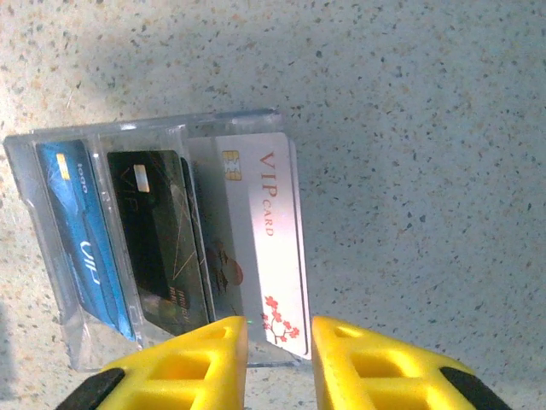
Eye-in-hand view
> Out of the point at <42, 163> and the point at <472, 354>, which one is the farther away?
point at <472, 354>
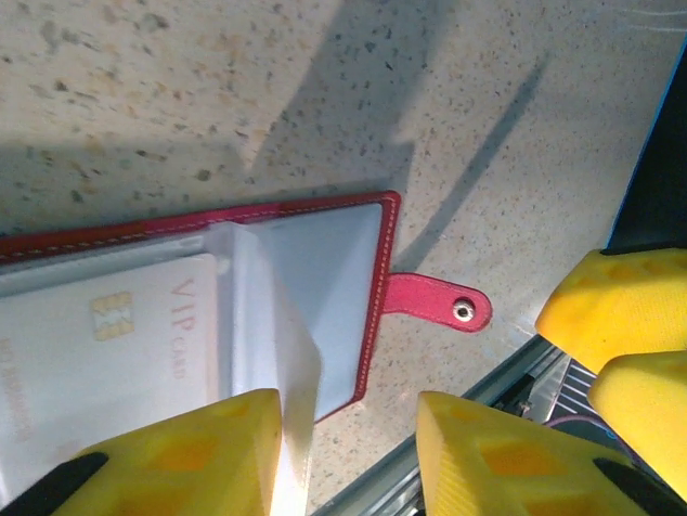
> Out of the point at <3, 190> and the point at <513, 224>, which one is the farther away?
point at <513, 224>
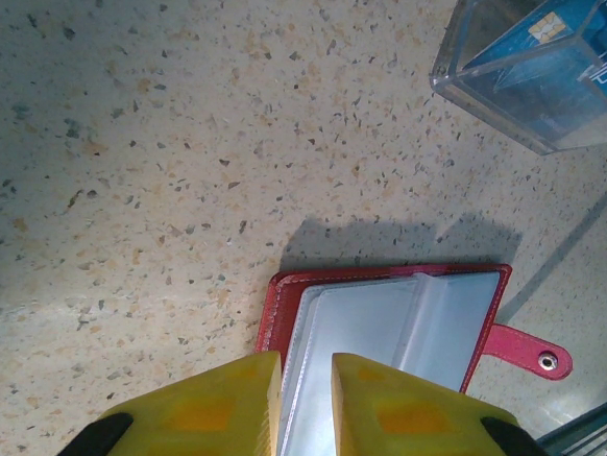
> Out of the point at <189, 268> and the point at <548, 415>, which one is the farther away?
point at <548, 415>
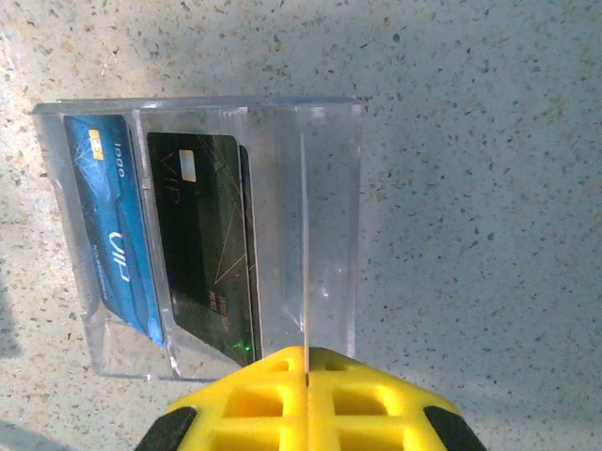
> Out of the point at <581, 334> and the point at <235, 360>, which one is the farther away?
point at <581, 334>
